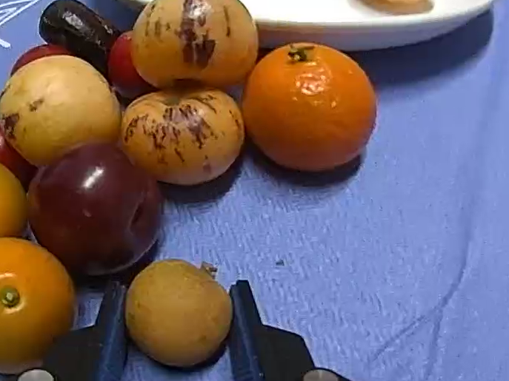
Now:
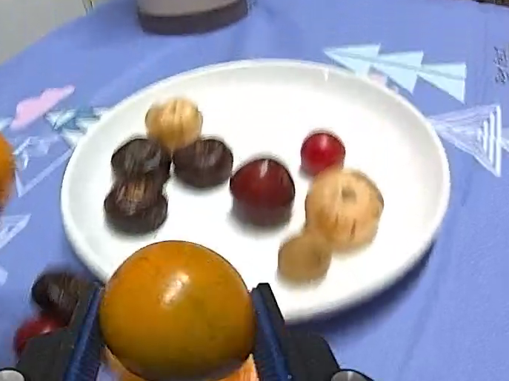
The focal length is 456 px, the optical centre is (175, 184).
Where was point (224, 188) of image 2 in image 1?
out of view
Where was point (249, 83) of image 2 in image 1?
out of view
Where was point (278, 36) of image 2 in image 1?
out of view
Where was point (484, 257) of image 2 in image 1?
out of view
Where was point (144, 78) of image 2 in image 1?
out of view
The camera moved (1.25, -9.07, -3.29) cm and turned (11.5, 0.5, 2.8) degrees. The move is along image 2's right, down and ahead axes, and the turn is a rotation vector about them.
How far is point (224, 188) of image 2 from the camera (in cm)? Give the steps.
Same point in image 1: out of view, so can't triangulate
Estimated depth ≈ 31.5 cm
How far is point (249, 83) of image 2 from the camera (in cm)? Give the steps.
Same point in image 1: out of view, so can't triangulate
Estimated depth ≈ 38.6 cm
